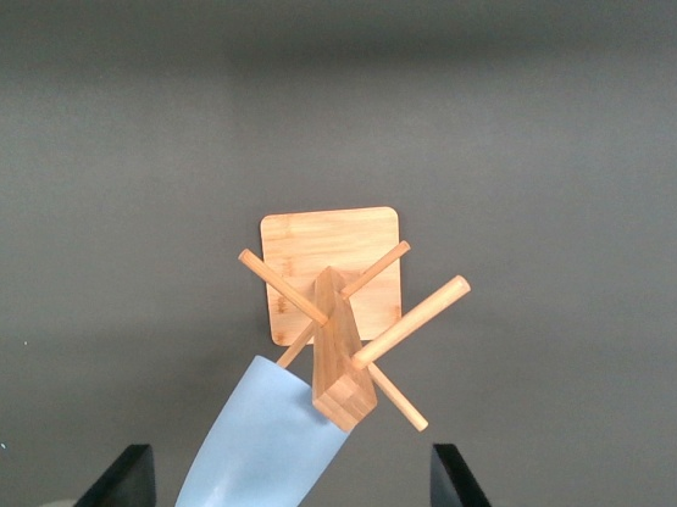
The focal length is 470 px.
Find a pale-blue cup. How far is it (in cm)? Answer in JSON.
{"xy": [268, 445], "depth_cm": 26.3}
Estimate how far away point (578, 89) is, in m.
0.539
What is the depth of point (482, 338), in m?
0.602
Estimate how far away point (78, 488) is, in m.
0.644
